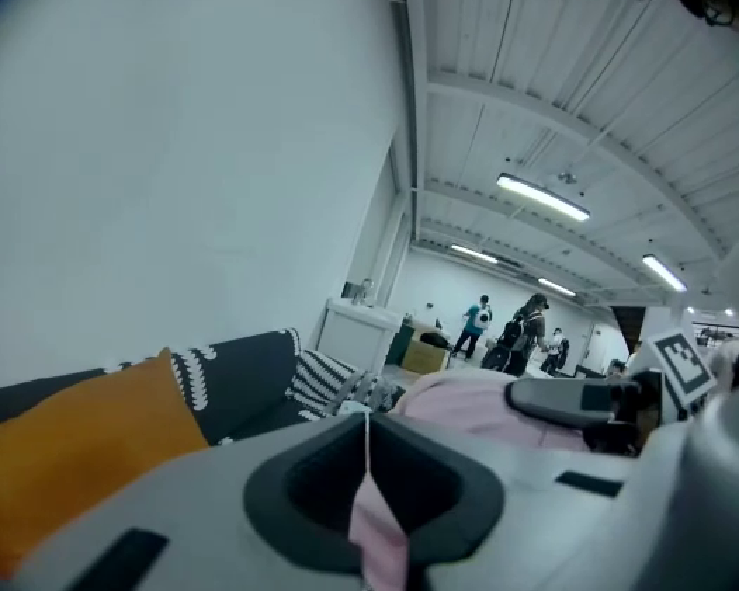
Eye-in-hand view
How far does the surface at (x=285, y=403) lie from the point of view of this shot? Tell me briefly. -> It's 80 cm away.
What distance separates the surface at (x=551, y=291) from the surface at (x=371, y=244)? Tell me briefly. -> It comes to 452 cm.
How far do you reckon the surface at (x=377, y=371) is from the surface at (x=328, y=287)? Tell me briefly. -> Looks like 62 cm.
Which of the surface at (x=441, y=136) and the surface at (x=377, y=371) is at the greater distance from the camera? Tell me briefly. -> The surface at (x=441, y=136), it's more distant.
Looking at this photo, what's the depth of the surface at (x=370, y=235)? Tell me briefly. -> 246 cm.
